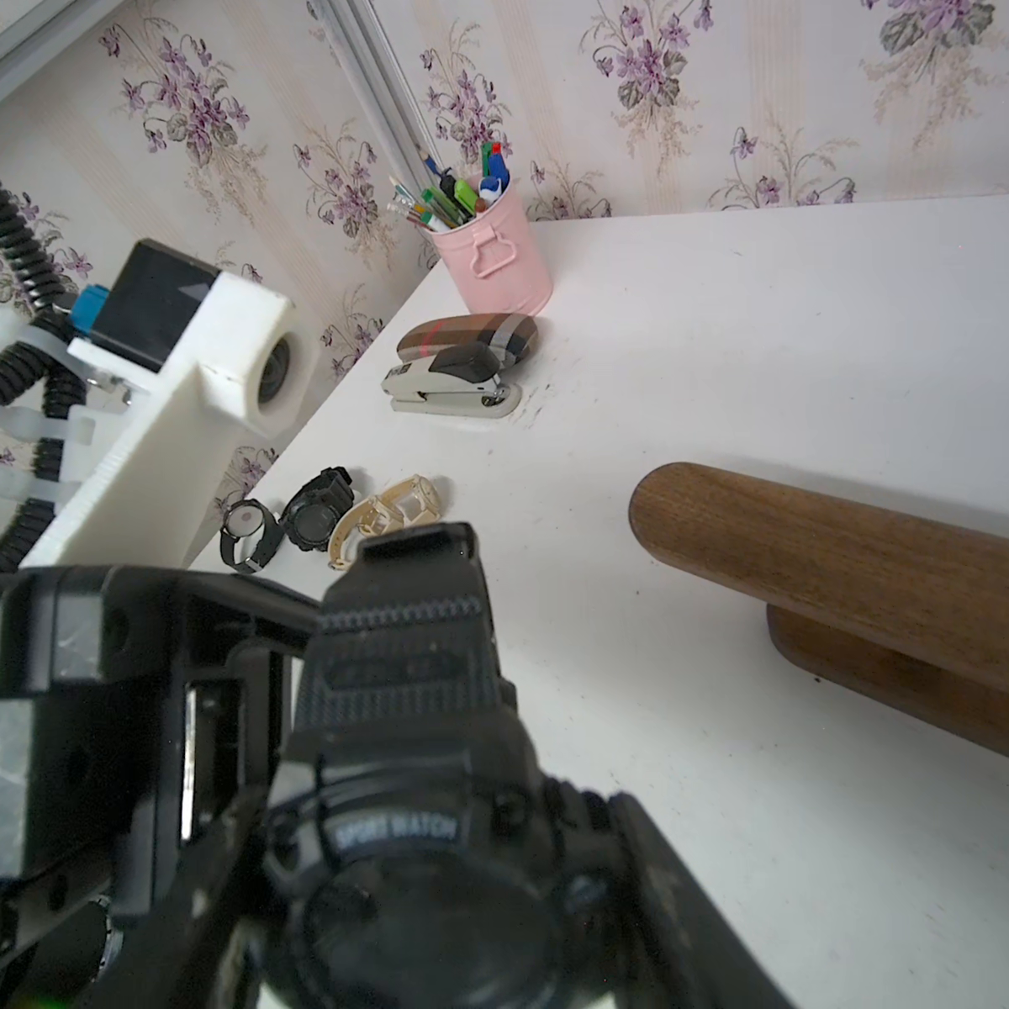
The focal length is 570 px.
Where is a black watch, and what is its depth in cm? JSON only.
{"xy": [324, 499], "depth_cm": 51.0}
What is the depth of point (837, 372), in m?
0.38
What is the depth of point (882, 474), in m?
0.33
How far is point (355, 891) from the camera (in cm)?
6.8
